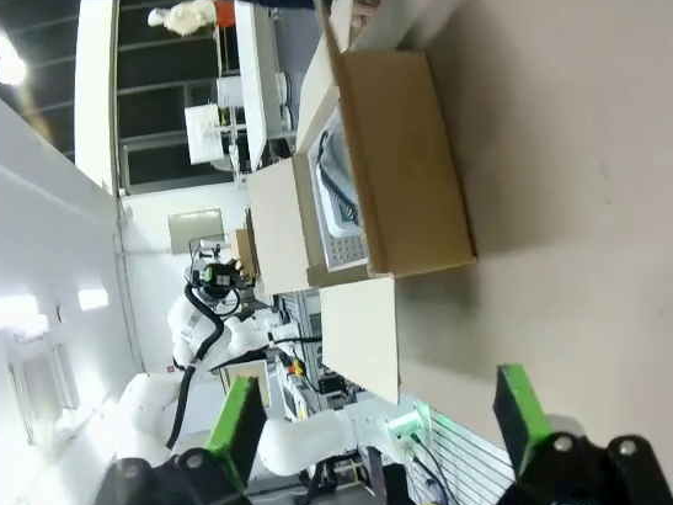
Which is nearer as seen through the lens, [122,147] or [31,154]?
[31,154]

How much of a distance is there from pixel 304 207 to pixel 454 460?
61.0 centimetres

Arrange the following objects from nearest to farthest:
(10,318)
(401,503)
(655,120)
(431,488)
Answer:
(655,120)
(431,488)
(401,503)
(10,318)

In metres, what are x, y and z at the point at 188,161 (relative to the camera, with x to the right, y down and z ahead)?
(-2.213, -1.345, 6.304)

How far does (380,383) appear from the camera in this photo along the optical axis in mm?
463

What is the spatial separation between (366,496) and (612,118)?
4473mm

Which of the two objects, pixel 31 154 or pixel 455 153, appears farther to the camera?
pixel 31 154

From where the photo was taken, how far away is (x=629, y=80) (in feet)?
0.762

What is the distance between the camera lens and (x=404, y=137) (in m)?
0.446

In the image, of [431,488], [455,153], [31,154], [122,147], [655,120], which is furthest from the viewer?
[122,147]

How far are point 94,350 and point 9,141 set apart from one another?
2.278 meters

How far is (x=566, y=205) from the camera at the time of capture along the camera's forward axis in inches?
12.47

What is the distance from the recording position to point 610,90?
0.250 m

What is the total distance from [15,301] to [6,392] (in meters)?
0.706

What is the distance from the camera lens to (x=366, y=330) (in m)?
0.515

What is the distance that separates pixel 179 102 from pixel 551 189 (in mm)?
6886

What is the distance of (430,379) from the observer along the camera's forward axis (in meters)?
0.617

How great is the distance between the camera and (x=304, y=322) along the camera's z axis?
2.400 metres

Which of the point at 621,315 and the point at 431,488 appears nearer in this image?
the point at 621,315

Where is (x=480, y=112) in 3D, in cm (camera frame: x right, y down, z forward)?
(14.0, -13.7, 40.5)

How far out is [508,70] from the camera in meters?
0.349

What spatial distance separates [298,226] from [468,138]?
13.56 inches

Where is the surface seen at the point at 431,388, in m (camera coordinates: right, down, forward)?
(0.137, 0.198, 0.616)
